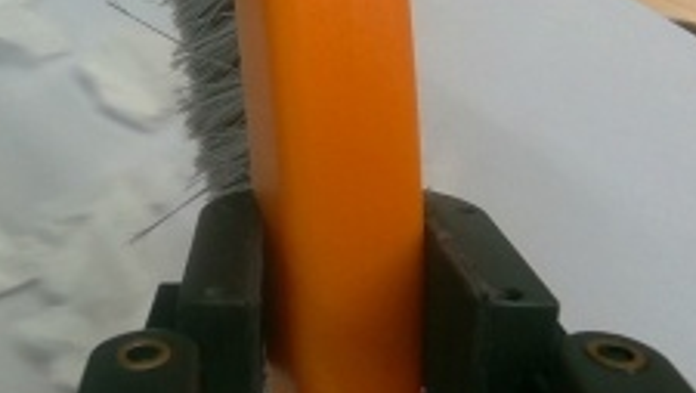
From where the camera sits, does the orange handle at pixel (326, 131) lie nearer than the surface at (106, 106)?
Answer:
yep
From where the camera sits, does the surface at (320, 184) lie nearer than the surface at (558, 184)?
Answer:
yep
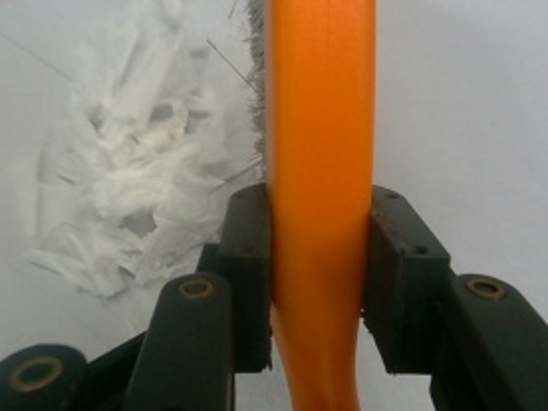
From where the camera sits, does the orange handle at pixel (318, 137) lie nearer than the paper scraps at pixel (124, 197)?
Answer:
yep
From where the camera sits, does the surface at (120, 38) lie nearer than the surface at (300, 354)?
Answer:
nope
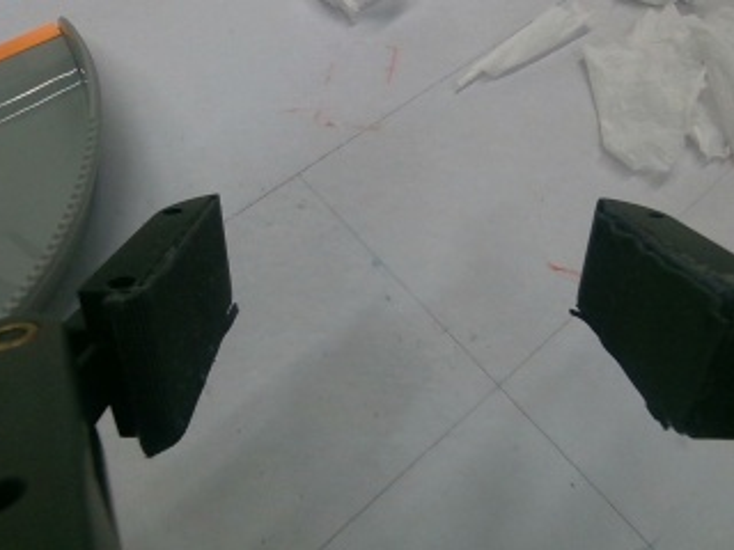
From where the camera sits, does the surface at (42, 356) lie nearer than the surface at (255, 386)?
Answer:
yep
From where the camera sits, does the surface at (290, 438) lie nearer than the surface at (526, 46)?
Answer:
yep
